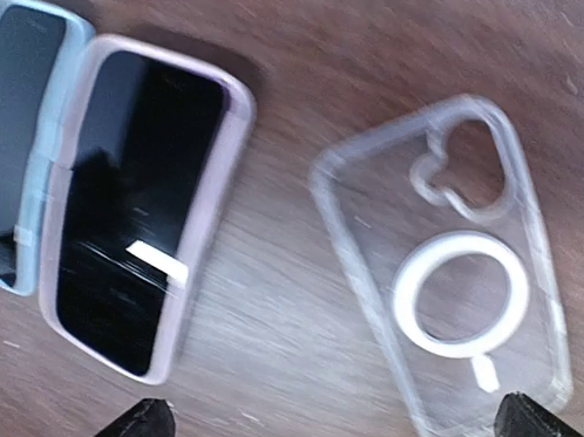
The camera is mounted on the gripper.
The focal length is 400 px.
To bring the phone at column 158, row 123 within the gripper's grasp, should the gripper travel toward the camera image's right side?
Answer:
No
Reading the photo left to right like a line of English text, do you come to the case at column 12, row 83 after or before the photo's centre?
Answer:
Before
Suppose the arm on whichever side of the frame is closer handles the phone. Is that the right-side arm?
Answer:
No
